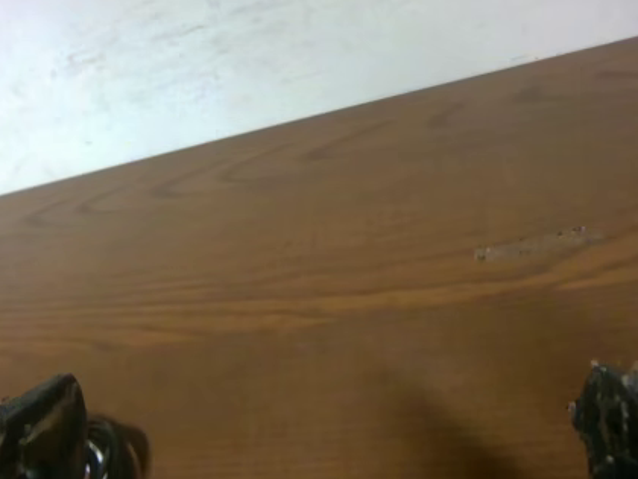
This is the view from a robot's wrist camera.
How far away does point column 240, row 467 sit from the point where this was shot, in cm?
27.4 cm
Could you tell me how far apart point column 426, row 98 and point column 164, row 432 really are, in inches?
17.4 in
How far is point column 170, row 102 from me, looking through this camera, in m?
0.630 m
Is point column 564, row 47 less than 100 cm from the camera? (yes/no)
yes
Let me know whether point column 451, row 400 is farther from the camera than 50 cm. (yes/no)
no
